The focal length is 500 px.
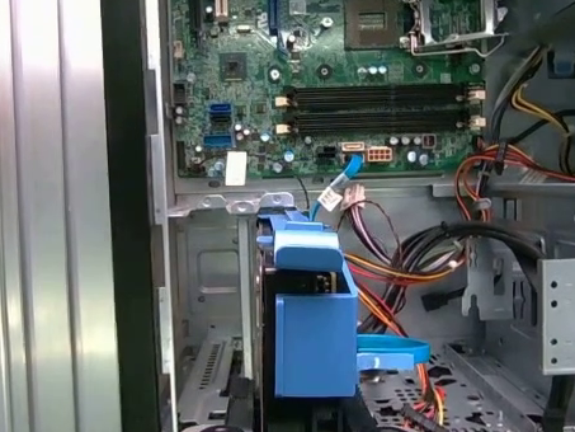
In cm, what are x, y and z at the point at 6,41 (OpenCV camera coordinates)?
(-23.3, -14.5, 40.2)

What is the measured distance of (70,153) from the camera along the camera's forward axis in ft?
1.350

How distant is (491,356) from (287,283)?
0.339 metres

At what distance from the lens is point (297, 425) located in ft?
0.413

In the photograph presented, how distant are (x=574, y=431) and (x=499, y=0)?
0.962 ft

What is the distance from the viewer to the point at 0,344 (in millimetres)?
418

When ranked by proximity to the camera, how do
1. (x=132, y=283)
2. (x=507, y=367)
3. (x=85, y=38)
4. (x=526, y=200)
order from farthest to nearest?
(x=85, y=38)
(x=507, y=367)
(x=526, y=200)
(x=132, y=283)

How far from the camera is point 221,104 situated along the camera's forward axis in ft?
1.277

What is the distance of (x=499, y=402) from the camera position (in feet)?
1.048

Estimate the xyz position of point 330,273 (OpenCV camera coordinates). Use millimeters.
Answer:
(10, 14, 124)

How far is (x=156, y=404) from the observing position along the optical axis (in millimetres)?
249

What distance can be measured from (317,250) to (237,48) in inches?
12.25

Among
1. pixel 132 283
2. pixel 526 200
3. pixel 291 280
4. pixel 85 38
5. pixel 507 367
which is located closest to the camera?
pixel 291 280

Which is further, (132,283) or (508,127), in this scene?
(508,127)

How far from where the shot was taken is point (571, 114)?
411mm

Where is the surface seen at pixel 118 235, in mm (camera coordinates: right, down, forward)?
(-82, 10, 242)

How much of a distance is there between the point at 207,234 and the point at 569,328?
263 millimetres

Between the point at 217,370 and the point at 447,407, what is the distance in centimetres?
15.1

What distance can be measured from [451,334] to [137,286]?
11.36 inches

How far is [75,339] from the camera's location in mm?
422

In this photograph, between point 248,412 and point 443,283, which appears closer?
point 248,412

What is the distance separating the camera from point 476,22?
0.395 m
